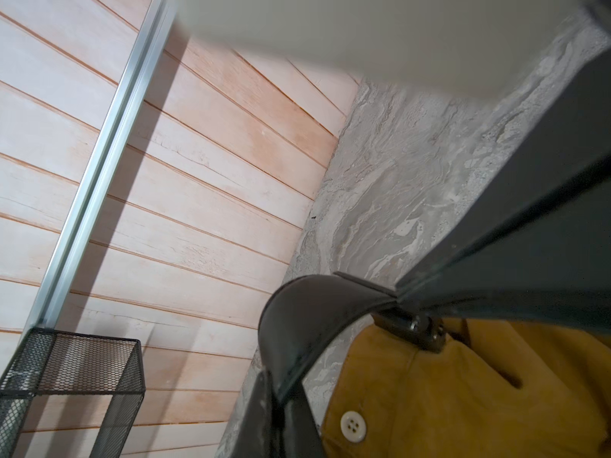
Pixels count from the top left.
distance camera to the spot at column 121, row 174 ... 33.9 centimeters.
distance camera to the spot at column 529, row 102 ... 33.7 centimeters.
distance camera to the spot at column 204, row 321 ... 44.5 centimeters.
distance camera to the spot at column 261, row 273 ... 50.7 centimeters.
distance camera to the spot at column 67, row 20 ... 28.3 centimeters.
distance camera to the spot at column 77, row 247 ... 28.9 centimeters.
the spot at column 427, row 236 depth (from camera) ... 36.7 centimeters.
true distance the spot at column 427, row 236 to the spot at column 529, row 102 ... 18.2 centimeters.
